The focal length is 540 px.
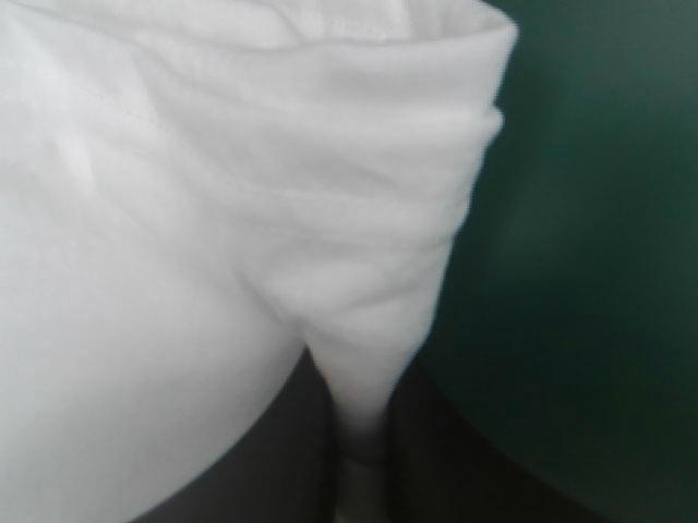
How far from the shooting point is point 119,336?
13.0 centimetres

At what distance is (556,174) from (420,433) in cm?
5.2

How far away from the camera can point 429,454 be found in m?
0.074

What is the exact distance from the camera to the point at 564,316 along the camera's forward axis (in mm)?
101

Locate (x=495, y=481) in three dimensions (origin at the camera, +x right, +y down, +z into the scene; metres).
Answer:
(0.018, 0.030, 0.067)

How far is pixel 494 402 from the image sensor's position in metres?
0.110

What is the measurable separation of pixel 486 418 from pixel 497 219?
4.1cm

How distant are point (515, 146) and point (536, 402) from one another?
5.0cm

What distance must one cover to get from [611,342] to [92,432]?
4.37 inches

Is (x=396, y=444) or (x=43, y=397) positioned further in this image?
(x=43, y=397)

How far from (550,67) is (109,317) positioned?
111mm

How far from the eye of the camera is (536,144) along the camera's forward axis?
9.9cm

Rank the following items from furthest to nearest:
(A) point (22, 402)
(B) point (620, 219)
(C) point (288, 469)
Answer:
(A) point (22, 402)
(B) point (620, 219)
(C) point (288, 469)

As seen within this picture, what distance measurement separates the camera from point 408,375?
0.099 meters

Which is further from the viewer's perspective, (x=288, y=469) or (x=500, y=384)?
(x=500, y=384)

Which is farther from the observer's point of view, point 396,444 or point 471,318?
point 471,318

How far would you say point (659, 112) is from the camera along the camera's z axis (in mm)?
90

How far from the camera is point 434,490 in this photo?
6.5 cm

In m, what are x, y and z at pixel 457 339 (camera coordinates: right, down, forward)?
(0.023, 0.021, 0.111)

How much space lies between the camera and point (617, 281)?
0.316 ft

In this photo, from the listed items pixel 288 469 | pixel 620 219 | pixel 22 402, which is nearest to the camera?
pixel 288 469

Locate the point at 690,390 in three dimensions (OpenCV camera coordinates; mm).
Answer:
(59, 27, 94)

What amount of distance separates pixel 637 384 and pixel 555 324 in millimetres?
17
